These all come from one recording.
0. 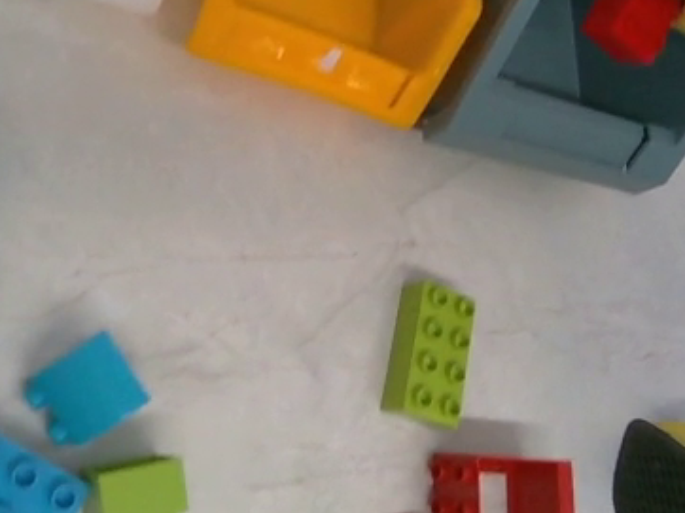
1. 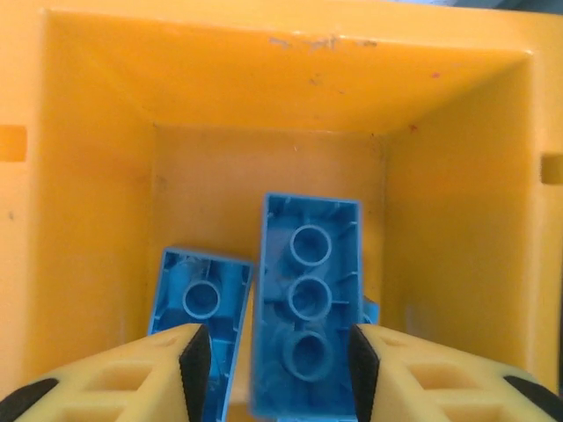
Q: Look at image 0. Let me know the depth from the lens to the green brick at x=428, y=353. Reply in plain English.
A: It's roughly 0.356 m from the lens.
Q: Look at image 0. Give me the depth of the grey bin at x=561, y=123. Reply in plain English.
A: I'd estimate 0.385 m.
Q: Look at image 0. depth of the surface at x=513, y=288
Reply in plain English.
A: I'd say 0.422 m.
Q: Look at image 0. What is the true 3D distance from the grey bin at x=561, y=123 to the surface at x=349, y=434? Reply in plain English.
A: I get 0.187 m.
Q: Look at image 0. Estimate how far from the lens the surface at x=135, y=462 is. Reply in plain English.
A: It's 0.285 m away.
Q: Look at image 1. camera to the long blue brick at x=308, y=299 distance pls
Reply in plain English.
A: It's about 0.108 m away.
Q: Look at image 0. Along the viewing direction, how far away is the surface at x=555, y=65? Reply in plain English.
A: 0.474 m or so.
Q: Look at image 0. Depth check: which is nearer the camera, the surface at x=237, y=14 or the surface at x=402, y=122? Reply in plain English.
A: The surface at x=237, y=14, by the look of it.
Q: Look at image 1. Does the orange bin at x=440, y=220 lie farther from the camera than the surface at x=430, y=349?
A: Yes.
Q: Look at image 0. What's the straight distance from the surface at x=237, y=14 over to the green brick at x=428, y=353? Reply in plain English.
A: Around 0.177 m.
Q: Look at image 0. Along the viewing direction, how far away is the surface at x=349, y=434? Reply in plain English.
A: Maybe 0.352 m.
